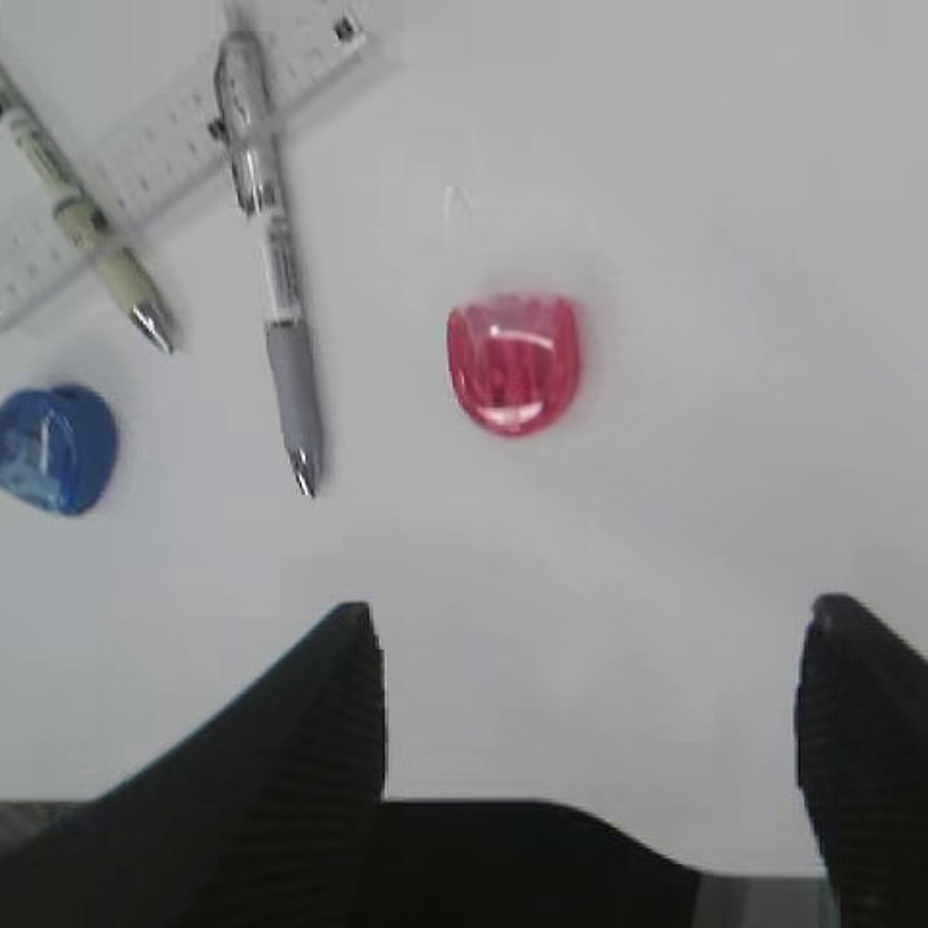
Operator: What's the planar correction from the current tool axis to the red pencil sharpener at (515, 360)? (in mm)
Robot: left 17, then down 22
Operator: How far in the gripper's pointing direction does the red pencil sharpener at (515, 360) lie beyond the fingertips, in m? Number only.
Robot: 0.158
